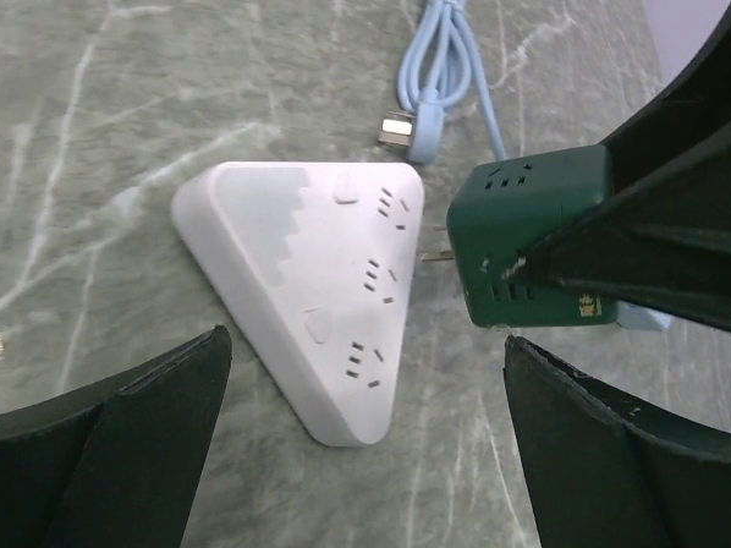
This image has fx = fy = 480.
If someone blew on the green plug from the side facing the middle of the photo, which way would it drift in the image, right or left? right
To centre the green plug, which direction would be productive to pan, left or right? right
